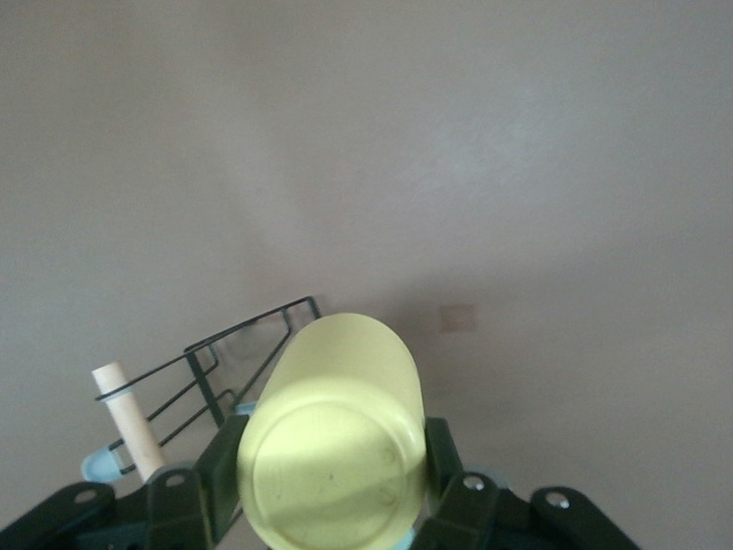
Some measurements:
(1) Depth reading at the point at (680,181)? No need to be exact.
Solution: 33 cm
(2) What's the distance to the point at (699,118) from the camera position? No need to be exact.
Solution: 32 cm
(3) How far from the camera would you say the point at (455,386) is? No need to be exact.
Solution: 38 cm
